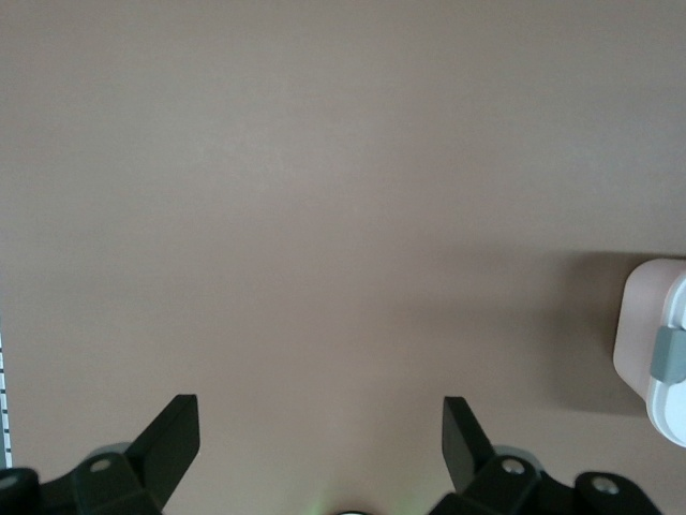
Of the surface at (455, 76) and the surface at (9, 283), which lies nearer to the camera? Answer in JSON.
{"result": "surface at (455, 76)"}

Give me the depth of the surface at (132, 223). [centimeters] Answer in JSON.
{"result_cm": 67.3}

What is the depth value of the surface at (478, 238) (centimeters)? Answer in JSON.
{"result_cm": 63.1}

How far apart, point to point, are the surface at (530, 237) and the surface at (34, 203) (centimeters)? Answer in JSON.
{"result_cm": 79.7}

I'd like the distance from the camera to the surface at (530, 237). [centimeters] Answer in JSON.
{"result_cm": 62.5}

Measure how far the surface at (132, 223) and the surface at (478, 238) are from each other. [centimeters] Answer in JSON.
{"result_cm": 55.2}

